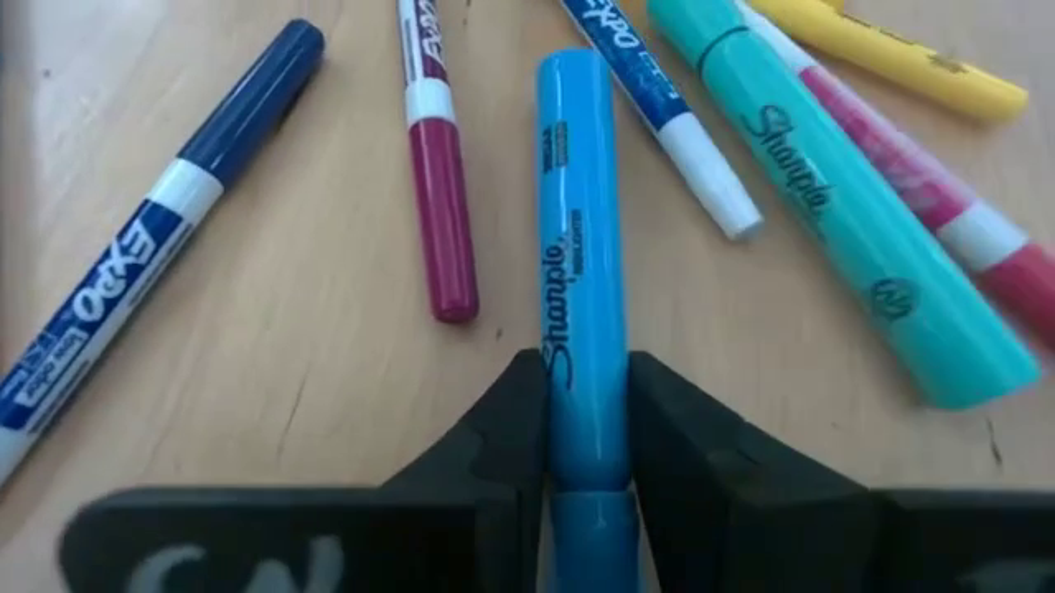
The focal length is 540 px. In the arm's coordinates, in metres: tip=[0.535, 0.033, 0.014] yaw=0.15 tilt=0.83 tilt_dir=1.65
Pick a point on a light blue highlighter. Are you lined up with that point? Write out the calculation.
Light blue highlighter: pixel (584, 270)
Where the gripper would land if lowered straight down: (576, 388)
Error right in the picture ~ -0.001 m
Error up in the picture ~ 0.015 m
Picture right, in the arm's axes = (cos(yaw), sin(yaw)) = (cos(0.15), sin(0.15)) = (0.989, 0.149)
Picture up, in the arm's axes = (-sin(yaw), cos(yaw)) = (-0.149, 0.989)
Move = error right * picture right + error up * picture up = -0.001 * (0.989, 0.149) + 0.015 * (-0.149, 0.989) = (-0.003, 0.015) m
New position = tip + move = (0.535, 0.033) + (-0.003, 0.015) = (0.532, 0.048) m
Length of the move = sqrt((-0.003)**2 + 0.015**2) = 0.015 m
Lined up (within 0.02 m)? 0.015 < 0.02, so yes
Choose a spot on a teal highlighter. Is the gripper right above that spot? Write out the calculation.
Teal highlighter: pixel (841, 223)
Where the gripper would land if lowered straight down: (576, 388)
Error right in the picture ~ 0.055 m
Error up in the picture ~ 0.031 m
Picture right, in the arm's axes = (cos(yaw), sin(yaw)) = (cos(0.15), sin(0.15)) = (0.989, 0.149)
Picture up, in the arm's axes = (-sin(yaw), cos(yaw)) = (-0.149, 0.989)
Move = error right * picture right + error up * picture up = 0.055 * (0.989, 0.149) + 0.031 * (-0.149, 0.989) = (0.050, 0.039) m
New position = tip + move = (0.535, 0.033) + (0.050, 0.039) = (0.585, 0.072) m
Length of the move = sqrt(0.050**2 + 0.039**2) = 0.063 m
Lined up (within 0.02 m)? 0.063 >= 0.02, so no
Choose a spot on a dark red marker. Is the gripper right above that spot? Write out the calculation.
Dark red marker: pixel (432, 165)
Where the gripper would land if lowered straight down: (576, 388)
Error right in the picture ~ -0.031 m
Error up in the picture ~ 0.044 m
Picture right, in the arm's axes = (cos(yaw), sin(yaw)) = (cos(0.15), sin(0.15)) = (0.989, 0.149)
Picture up, in the arm's axes = (-sin(yaw), cos(yaw)) = (-0.149, 0.989)
Move = error right * picture right + error up * picture up = -0.031 * (0.989, 0.149) + 0.044 * (-0.149, 0.989) = (-0.037, 0.039) m
New position = tip + move = (0.535, 0.033) + (-0.037, 0.039) = (0.498, 0.072) m
Length of the move = sqrt((-0.037)**2 + 0.039**2) = 0.054 m
Lined up (within 0.02 m)? 0.054 >= 0.02, so no
